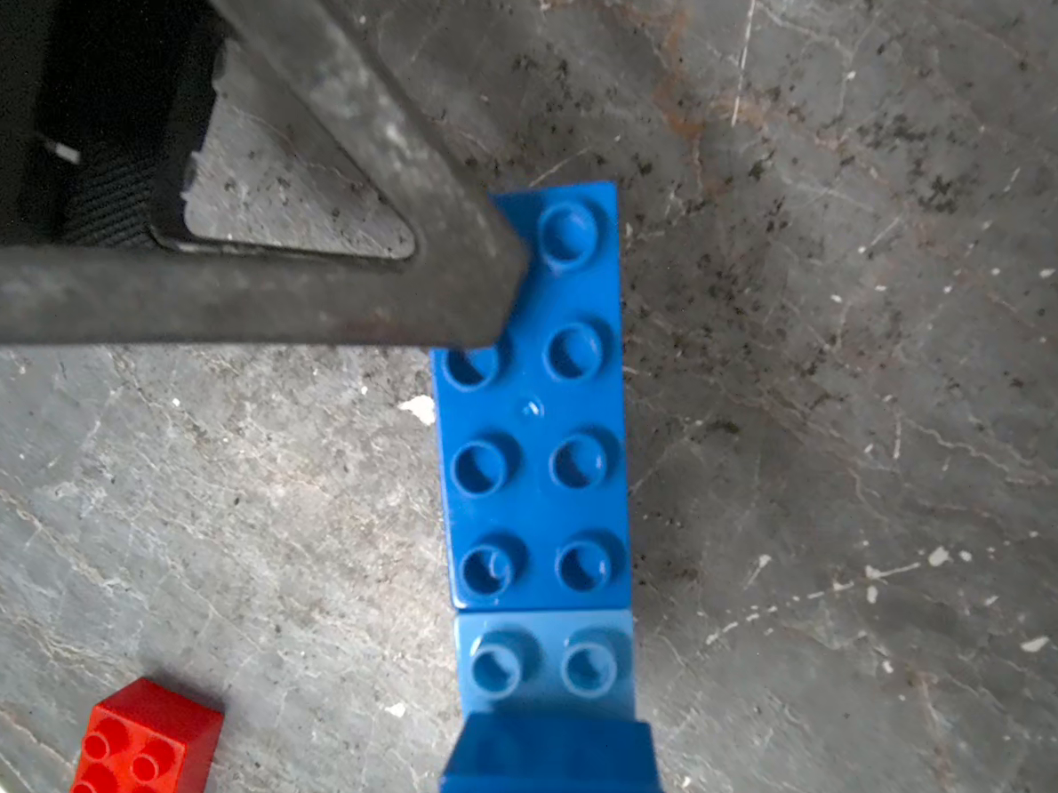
Sliding the small blue brick at (x=533, y=394) toward the small red brick at (x=148, y=746)? Push it left or right, as the camera sees it?
[A] right
[B] left
B
Were both items moved onto the same ray from the camera without changing their distances, which would be the occluder, the blue square brick at (x=540, y=660) or the small red brick at (x=148, y=746)?
[A] the blue square brick
[B] the small red brick
A
Moving a pointer leftward across the image, is the small blue brick at (x=533, y=394) reached after the small red brick at (x=148, y=746)?
[A] no
[B] yes
A
